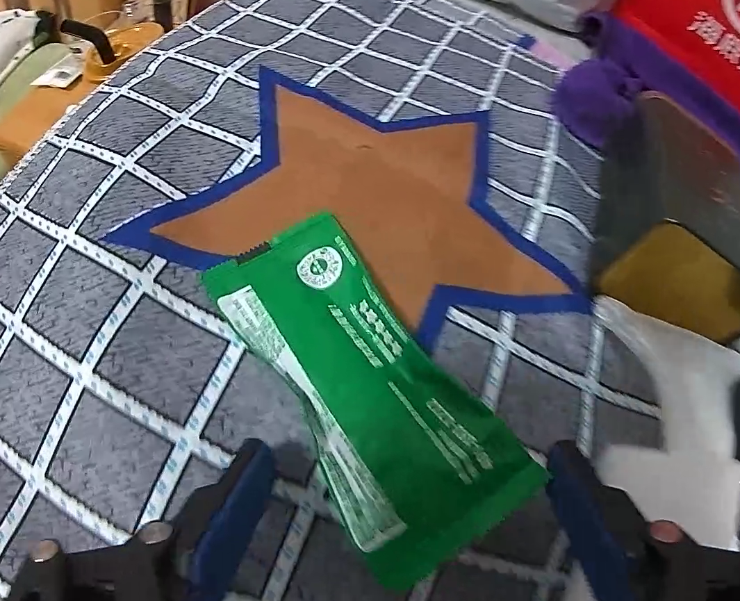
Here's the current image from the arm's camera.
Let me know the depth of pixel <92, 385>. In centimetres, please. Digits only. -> 11.9
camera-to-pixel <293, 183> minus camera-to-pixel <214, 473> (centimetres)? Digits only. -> 5.5
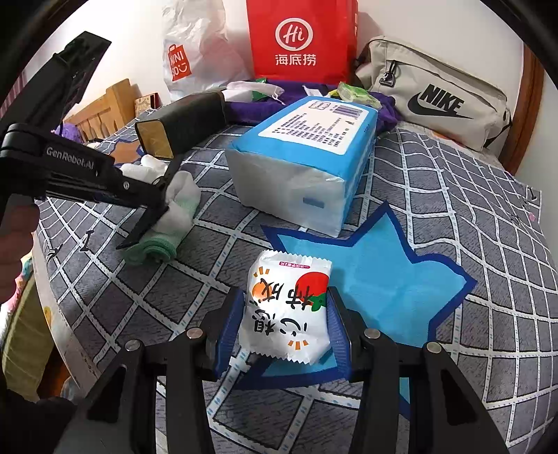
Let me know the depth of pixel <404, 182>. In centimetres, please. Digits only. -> 19.5
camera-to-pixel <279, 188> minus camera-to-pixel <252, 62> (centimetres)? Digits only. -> -27.7
